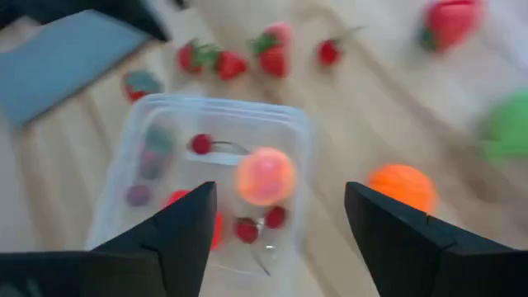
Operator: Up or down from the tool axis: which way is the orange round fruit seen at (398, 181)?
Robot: Shift down.
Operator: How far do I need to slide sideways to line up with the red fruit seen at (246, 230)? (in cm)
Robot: My estimate is 2.6 cm left.
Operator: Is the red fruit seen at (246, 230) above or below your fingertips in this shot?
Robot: The red fruit seen at (246, 230) appears below the fingertips in the shot.
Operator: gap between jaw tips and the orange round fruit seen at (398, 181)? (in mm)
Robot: My estimate: 147 mm.
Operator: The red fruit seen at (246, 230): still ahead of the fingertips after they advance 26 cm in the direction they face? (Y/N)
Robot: N.
